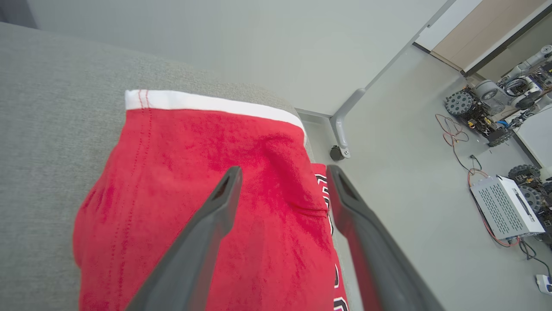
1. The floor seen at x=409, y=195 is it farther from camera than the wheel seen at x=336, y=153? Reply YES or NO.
YES
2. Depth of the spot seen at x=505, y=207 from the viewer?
Approximately 1.116 metres
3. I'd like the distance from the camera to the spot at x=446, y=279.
Approximately 0.880 metres
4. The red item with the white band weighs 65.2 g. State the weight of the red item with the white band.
The red item with the white band weighs 65.2 g.
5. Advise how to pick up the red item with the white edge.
Pinch a raised fold or the edge of the cloth gently between the fingers and lift slowly so that it doesn't slip or snag.
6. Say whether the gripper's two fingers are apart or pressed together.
The gripper's two fingers are apart.
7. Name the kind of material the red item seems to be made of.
The red item seems to be made of soft fabric.
